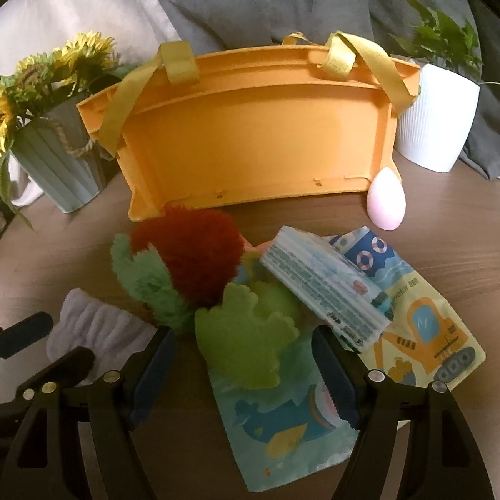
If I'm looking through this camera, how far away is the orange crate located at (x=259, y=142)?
17.8cm.
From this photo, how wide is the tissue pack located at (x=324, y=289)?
2.9cm.
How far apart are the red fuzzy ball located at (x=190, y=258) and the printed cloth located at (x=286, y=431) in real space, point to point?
10.4cm.
